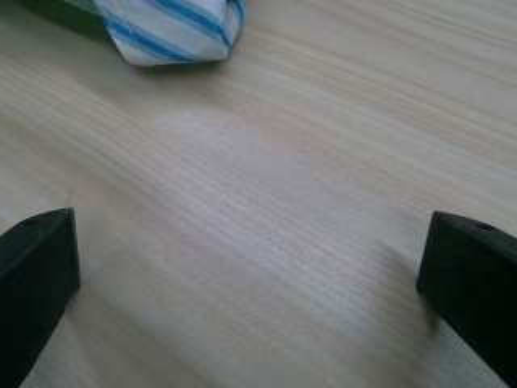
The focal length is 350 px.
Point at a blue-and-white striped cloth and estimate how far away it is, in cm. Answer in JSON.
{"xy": [167, 31], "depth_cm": 11.6}
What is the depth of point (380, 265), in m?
0.10
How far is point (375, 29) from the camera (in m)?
0.14
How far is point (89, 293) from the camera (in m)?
0.10
